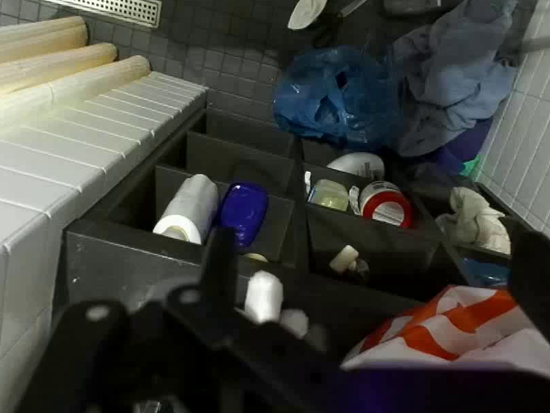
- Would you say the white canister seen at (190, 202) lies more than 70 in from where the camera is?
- no
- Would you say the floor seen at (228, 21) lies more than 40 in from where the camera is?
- yes
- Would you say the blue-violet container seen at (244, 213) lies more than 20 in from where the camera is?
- yes
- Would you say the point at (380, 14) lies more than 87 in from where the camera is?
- no
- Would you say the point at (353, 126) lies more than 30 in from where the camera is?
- yes
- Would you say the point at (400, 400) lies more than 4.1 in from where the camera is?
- no
